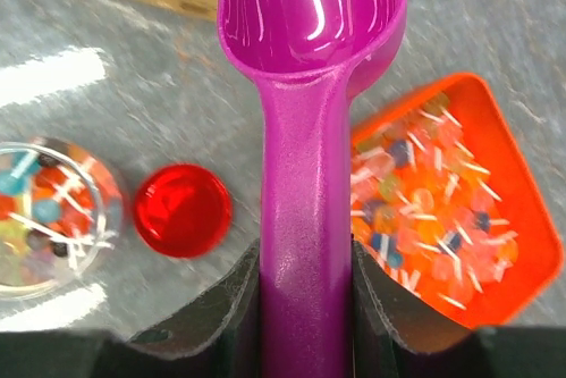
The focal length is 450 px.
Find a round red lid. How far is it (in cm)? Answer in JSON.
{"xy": [182, 206], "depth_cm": 31.1}
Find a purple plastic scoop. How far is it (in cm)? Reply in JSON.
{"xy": [312, 3], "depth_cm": 15.2}
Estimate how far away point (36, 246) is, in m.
0.244
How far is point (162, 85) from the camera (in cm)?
30.8
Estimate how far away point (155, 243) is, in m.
0.299
